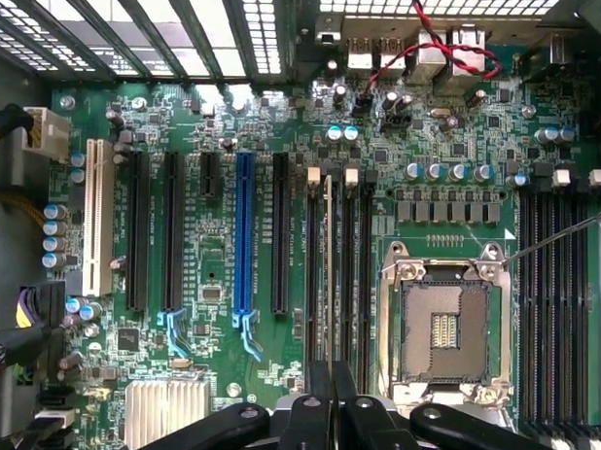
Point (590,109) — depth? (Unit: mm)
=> 227 millimeters
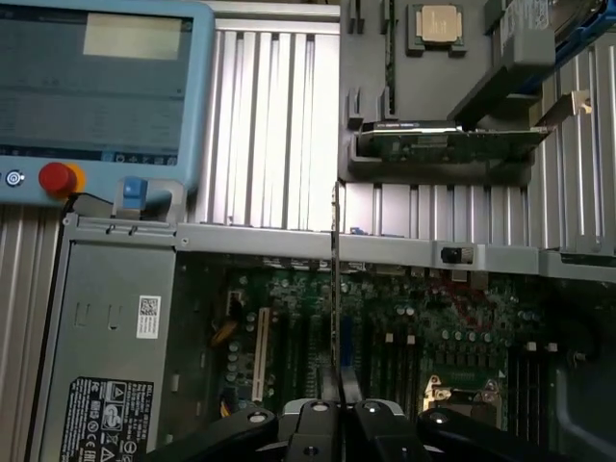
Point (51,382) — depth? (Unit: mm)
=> 223 millimeters
